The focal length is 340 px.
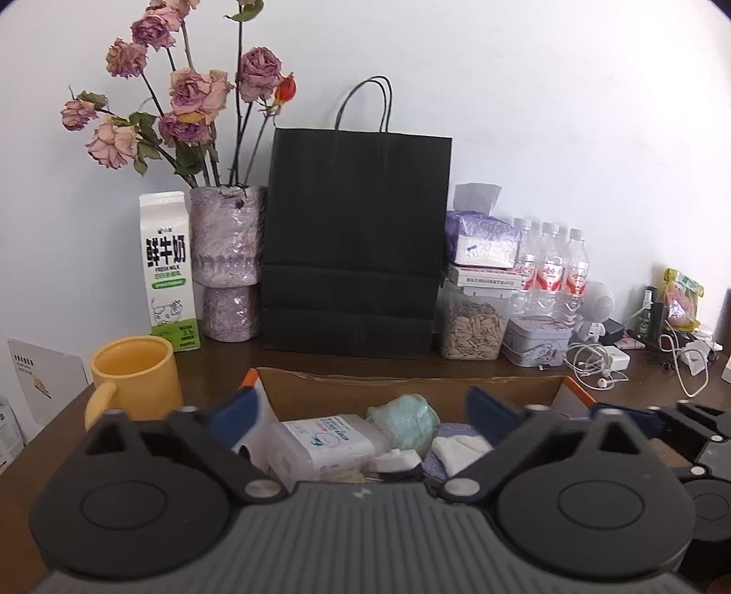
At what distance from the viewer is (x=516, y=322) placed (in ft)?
1.676

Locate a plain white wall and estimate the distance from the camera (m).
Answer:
(548,114), 0.499 m

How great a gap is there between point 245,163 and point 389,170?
9.57 inches

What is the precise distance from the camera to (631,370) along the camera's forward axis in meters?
0.478

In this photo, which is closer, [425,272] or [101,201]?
[425,272]

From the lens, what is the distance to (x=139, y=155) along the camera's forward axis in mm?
357

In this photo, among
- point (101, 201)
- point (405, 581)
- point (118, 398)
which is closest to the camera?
point (405, 581)

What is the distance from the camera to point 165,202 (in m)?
0.408

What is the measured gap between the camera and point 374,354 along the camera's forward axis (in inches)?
19.98

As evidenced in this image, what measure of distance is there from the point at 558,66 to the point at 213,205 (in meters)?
0.679

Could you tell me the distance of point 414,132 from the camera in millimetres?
516

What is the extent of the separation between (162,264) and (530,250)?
1.936 ft

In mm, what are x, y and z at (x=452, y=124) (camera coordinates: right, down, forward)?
(153, -307, 511)

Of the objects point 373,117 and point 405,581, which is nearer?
point 405,581

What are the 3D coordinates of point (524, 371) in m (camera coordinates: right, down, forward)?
(0.249, 0.103, 0.480)

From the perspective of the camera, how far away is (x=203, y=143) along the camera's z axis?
1.214 feet

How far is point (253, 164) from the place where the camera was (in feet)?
1.645

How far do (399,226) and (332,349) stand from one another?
203 mm
